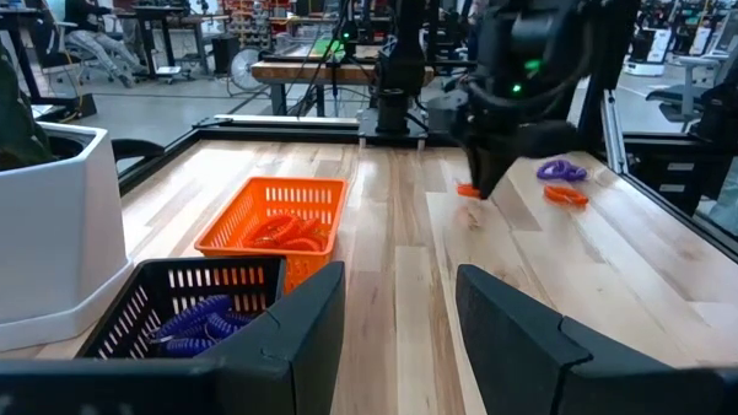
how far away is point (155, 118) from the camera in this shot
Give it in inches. 115.7
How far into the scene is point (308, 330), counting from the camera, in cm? 6.6
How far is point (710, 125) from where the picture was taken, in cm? 70.2
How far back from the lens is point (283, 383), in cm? 5.1
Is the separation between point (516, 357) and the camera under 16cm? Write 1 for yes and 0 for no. 1
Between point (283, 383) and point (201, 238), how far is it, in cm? 31.4
